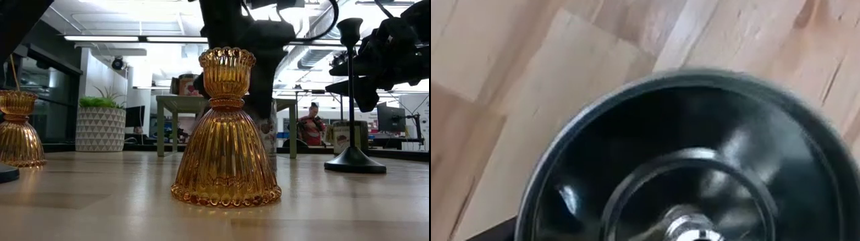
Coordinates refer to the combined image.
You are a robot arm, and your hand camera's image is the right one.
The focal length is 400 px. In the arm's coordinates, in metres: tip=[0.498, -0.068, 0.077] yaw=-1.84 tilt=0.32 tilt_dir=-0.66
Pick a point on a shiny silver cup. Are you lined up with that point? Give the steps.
Shiny silver cup: pixel (691, 234)
Going straight down, the gripper lands at: (682, 238)
Offset right in the picture ≈ -0.004 m
Offset up in the picture ≈ 0.007 m
Picture right, in the arm's axes = (cos(yaw), sin(yaw)) = (cos(-1.84), sin(-1.84)) = (-0.266, -0.964)
Picture up, in the arm's axes = (-sin(yaw), cos(yaw)) = (0.964, -0.266)
Move = offset right × picture right + offset up × picture up = -0.004 × (-0.266, -0.964) + 0.007 × (0.964, -0.266) = (0.008, 0.002) m
New position = tip + move = (0.498, -0.068) + (0.008, 0.002) = (0.506, -0.066) m
Length of the move = √(0.008² + 0.002²) = 0.008 m
Lined up (within 0.02 m)? 0.008 < 0.02, so yes
